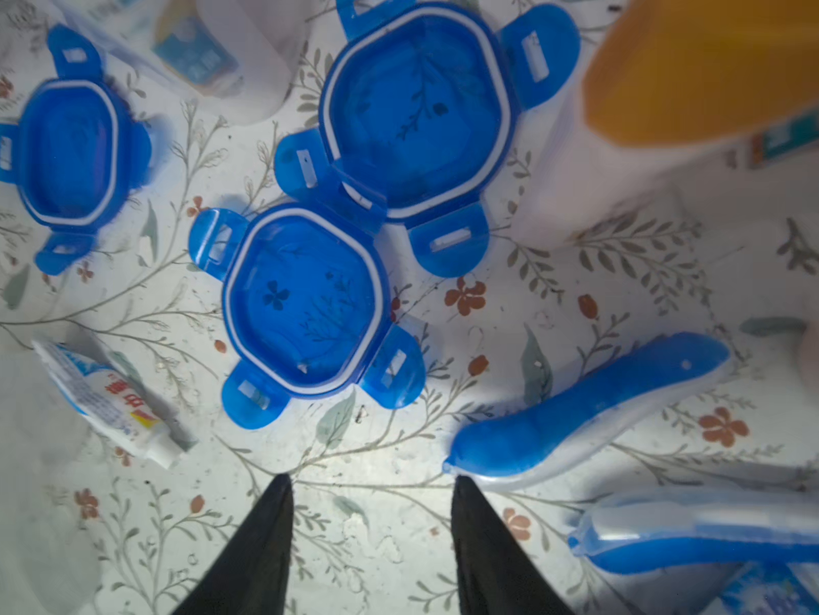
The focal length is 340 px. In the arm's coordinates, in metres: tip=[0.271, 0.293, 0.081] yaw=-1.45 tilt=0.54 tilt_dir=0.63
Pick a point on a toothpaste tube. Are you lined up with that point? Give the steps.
Toothpaste tube: at (98, 391)
Spot straight below the gripper: (414, 417)
Gap right in the image ~ -0.175 m
Gap up in the image ~ 0.002 m
Image right, in the arm's axes = (cos(yaw), sin(yaw)) = (cos(-1.45), sin(-1.45)) = (0.121, -0.993)
Image up, in the arm's axes = (-sin(yaw), cos(yaw)) = (0.993, 0.121)
Move = gap right * image right + gap up * image up = -0.175 * (0.121, -0.993) + 0.002 * (0.993, 0.121) = (-0.019, 0.174) m
New position = tip + move = (0.271, 0.293) + (-0.019, 0.174) = (0.252, 0.467) m
Length of the move = sqrt((-0.019)**2 + 0.174**2) = 0.175 m
Lined up (within 0.02 m)? 0.175 >= 0.02, so no
